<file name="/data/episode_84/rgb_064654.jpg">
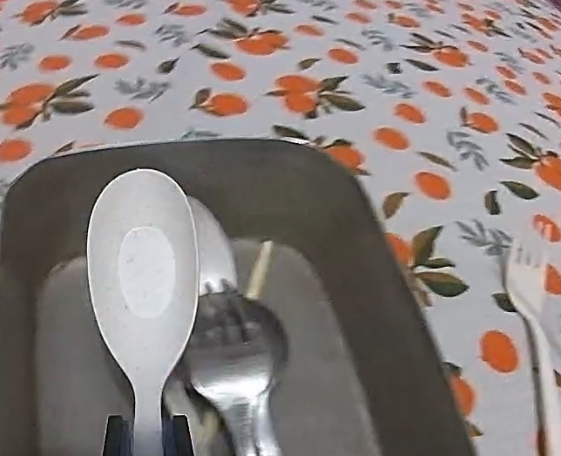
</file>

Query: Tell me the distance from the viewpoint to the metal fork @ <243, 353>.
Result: 167mm.
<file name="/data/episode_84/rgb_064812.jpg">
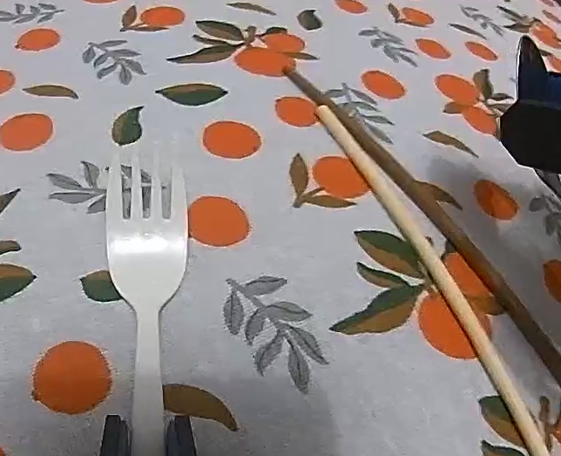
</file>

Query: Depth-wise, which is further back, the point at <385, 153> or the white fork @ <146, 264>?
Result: The point at <385, 153>.
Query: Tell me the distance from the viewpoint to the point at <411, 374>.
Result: 149mm.
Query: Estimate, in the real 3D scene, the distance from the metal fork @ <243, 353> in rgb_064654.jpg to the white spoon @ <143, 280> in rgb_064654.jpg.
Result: 44mm.
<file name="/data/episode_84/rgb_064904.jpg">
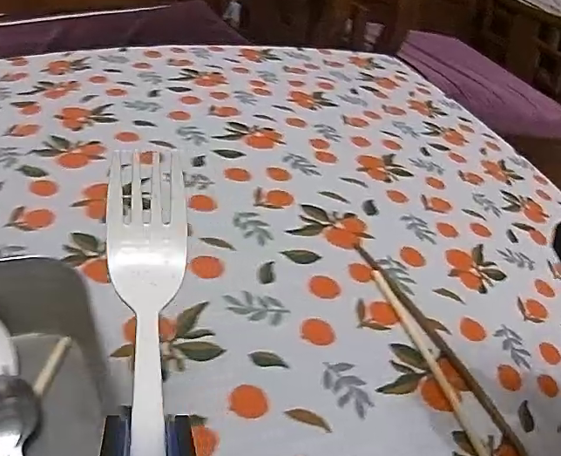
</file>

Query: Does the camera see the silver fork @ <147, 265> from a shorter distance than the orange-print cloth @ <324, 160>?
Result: Yep.
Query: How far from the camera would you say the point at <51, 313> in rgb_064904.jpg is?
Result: 253mm.
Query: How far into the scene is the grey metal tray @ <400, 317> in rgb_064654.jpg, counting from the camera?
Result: 166mm.
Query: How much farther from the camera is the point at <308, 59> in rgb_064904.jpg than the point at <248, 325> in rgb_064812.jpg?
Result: 559mm.
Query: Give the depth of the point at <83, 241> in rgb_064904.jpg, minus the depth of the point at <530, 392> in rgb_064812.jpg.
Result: 180mm.
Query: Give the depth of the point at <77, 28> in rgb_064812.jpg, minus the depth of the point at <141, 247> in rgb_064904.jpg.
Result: 64mm.
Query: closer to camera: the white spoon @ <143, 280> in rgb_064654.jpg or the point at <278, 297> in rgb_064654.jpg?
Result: The white spoon @ <143, 280> in rgb_064654.jpg.
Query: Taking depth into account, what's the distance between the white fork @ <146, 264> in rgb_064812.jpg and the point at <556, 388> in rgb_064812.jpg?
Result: 139mm.
